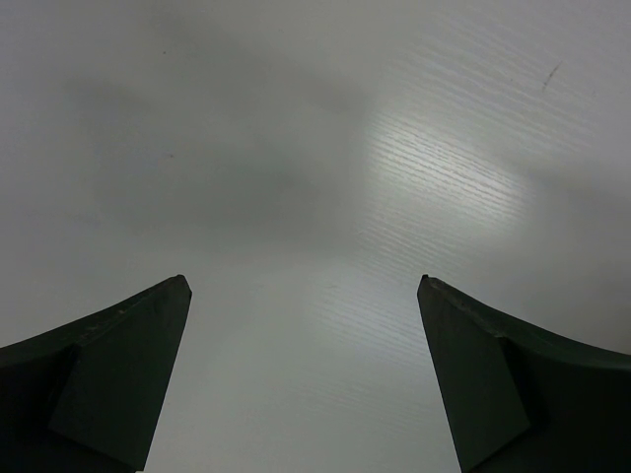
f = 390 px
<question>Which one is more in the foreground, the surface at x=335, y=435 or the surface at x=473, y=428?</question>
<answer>the surface at x=473, y=428</answer>
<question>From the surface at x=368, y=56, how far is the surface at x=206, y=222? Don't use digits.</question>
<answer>thirteen centimetres</answer>
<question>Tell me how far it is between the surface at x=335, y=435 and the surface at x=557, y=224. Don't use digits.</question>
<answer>twenty-one centimetres</answer>
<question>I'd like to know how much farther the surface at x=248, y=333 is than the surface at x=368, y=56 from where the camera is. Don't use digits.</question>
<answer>six centimetres</answer>
